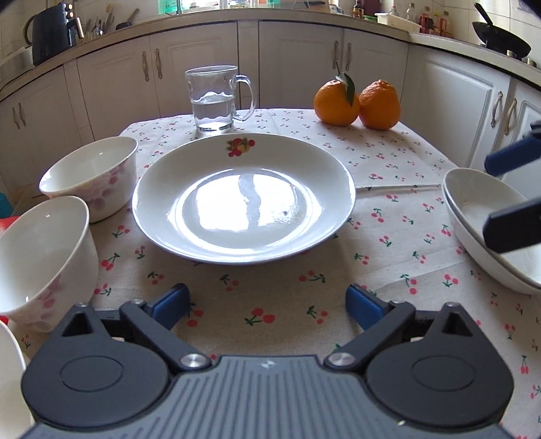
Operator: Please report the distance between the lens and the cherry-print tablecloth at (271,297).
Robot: 15 centimetres.
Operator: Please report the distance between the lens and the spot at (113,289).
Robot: 15 centimetres.
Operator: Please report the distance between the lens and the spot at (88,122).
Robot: 91 centimetres.
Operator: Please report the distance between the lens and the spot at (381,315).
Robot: 10 centimetres.
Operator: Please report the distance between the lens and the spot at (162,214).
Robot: 19 centimetres.
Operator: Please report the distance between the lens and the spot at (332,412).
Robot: 4 centimetres.
